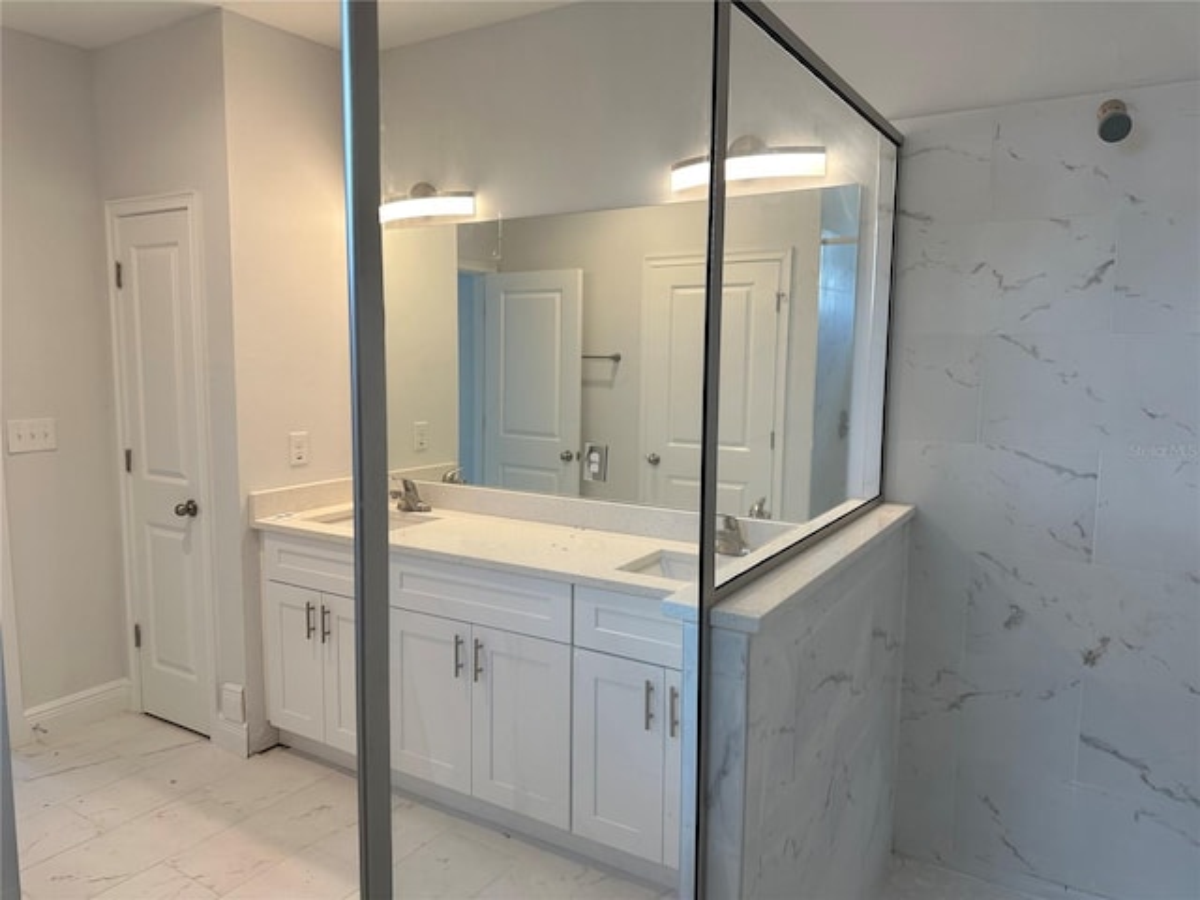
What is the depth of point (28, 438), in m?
2.980
